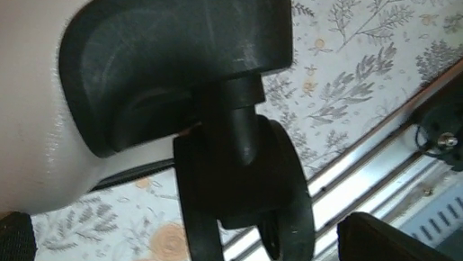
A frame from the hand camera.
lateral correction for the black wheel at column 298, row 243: right
